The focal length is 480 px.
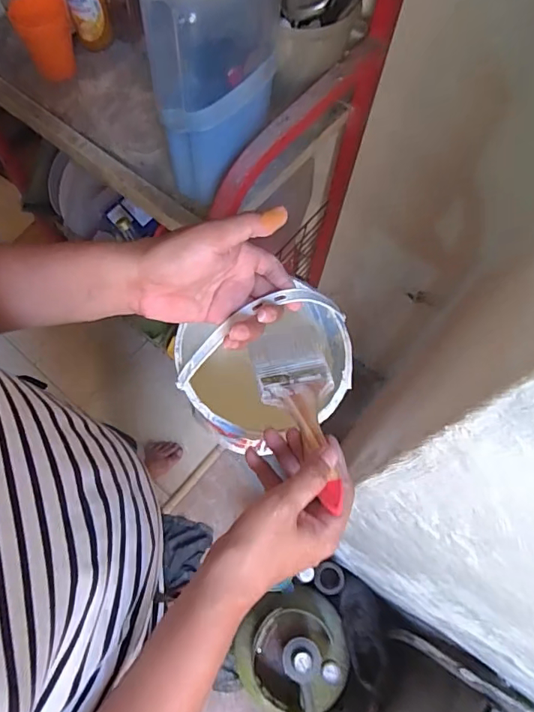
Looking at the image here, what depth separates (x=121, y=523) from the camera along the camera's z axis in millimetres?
369

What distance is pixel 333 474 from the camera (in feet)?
1.28

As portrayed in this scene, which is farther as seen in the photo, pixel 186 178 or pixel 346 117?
pixel 346 117

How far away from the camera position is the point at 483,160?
860mm

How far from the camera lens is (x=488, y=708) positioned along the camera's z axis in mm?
791

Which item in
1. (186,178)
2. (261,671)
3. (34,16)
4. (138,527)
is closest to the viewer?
(138,527)

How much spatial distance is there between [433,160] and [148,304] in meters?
0.74

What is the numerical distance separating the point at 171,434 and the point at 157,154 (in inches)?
38.43

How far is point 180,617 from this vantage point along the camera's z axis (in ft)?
1.14

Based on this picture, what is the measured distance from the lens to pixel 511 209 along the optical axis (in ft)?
2.91

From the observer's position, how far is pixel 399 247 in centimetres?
105.2

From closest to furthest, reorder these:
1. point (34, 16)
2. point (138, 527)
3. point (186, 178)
point (138, 527) → point (186, 178) → point (34, 16)

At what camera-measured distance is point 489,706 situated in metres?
0.79

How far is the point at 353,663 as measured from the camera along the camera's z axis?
1027mm

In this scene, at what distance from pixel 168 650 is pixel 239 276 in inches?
11.07

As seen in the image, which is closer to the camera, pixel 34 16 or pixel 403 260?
pixel 34 16

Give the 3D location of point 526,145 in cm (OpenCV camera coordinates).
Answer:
(41.8, -34.9, 81.0)

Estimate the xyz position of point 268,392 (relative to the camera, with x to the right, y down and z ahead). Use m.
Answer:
(-0.003, 0.032, 0.450)

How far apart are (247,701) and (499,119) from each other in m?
1.35

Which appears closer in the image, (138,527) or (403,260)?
(138,527)

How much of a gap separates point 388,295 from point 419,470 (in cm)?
77.3

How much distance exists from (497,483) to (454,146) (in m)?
0.74

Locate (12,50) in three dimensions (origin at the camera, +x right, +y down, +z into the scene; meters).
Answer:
(-0.454, -0.542, 0.789)
